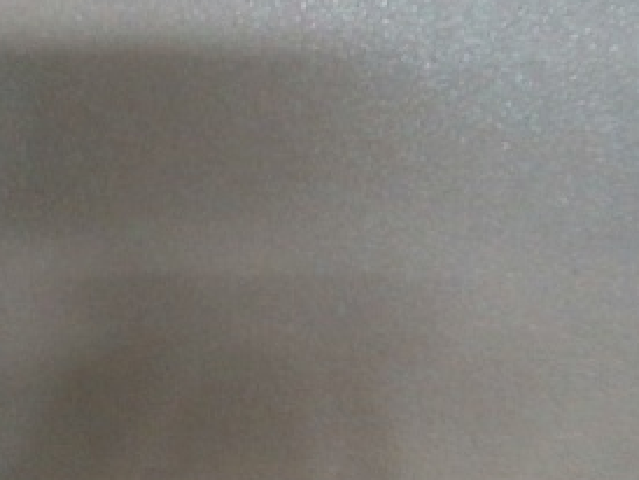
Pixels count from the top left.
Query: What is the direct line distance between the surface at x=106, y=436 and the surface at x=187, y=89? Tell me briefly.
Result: The surface at x=187, y=89 lies at a distance from the surface at x=106, y=436 of about 58 mm.
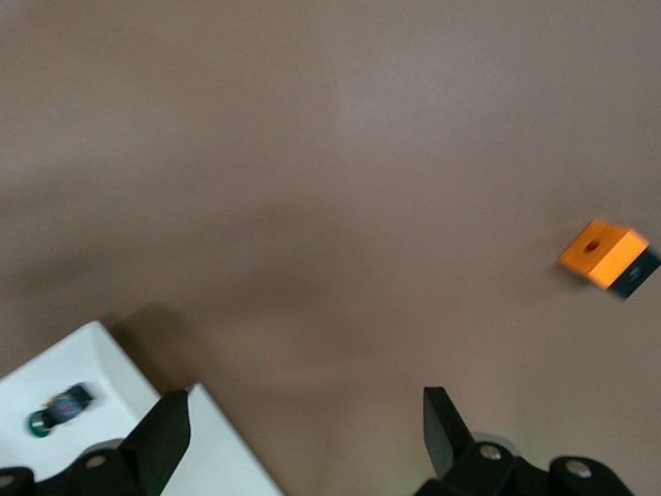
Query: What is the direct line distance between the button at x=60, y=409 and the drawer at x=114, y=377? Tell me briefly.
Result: The drawer at x=114, y=377 lies at a distance from the button at x=60, y=409 of about 86 mm.
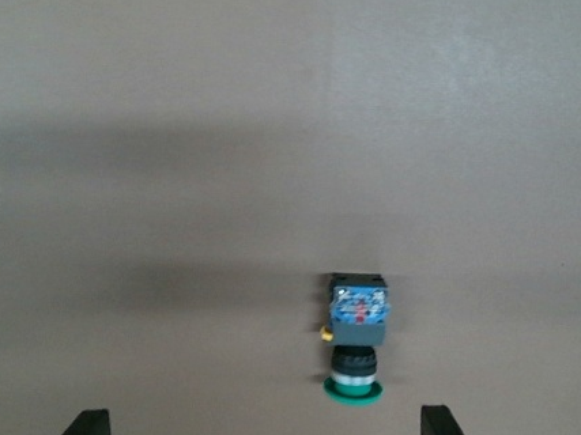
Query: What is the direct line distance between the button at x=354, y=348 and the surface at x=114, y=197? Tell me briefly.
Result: The surface at x=114, y=197 lies at a distance from the button at x=354, y=348 of about 176 mm.
